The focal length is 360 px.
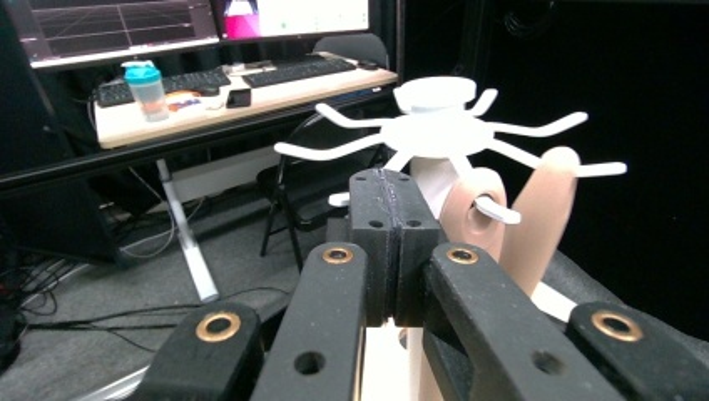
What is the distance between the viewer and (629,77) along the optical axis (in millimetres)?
1013

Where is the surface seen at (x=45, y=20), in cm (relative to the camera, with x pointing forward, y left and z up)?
(111.1, 94.8, 55.5)

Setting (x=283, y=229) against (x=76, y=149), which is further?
(x=283, y=229)

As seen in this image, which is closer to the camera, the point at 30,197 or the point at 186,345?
the point at 186,345

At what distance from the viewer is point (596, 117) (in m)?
1.128

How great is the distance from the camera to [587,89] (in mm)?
1121

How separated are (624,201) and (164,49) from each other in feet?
5.381

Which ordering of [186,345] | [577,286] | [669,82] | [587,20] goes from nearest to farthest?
[186,345] → [669,82] → [587,20] → [577,286]

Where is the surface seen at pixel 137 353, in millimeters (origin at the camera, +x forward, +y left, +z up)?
(1250, 750, -530)

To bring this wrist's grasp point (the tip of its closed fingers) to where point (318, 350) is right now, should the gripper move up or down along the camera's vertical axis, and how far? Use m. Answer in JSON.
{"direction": "down", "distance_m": 0.020}

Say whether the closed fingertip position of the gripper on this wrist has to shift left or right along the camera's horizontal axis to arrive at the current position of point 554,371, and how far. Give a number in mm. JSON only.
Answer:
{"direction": "right", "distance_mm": 18}

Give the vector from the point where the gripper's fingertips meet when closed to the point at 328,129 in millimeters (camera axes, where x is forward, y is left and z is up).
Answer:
(946, 84, 210)

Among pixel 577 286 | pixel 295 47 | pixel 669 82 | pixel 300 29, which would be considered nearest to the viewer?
pixel 669 82

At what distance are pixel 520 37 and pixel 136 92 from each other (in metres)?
1.241

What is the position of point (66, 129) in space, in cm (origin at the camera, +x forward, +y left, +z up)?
(116.7, 93.5, 23.2)

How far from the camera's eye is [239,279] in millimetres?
1531

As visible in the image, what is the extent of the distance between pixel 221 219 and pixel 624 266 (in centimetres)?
174.9

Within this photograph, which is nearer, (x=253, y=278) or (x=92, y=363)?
(x=92, y=363)

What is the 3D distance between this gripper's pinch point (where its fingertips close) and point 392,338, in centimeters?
47.7

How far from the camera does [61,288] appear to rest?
4.972ft

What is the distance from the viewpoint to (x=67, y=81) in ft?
4.177

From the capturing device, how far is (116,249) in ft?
4.686

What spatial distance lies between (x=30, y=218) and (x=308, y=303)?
73.96 inches

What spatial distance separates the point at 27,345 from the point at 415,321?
1.745 metres

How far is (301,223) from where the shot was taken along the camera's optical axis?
1.189 m

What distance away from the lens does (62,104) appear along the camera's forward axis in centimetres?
122.4

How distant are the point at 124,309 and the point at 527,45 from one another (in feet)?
5.877
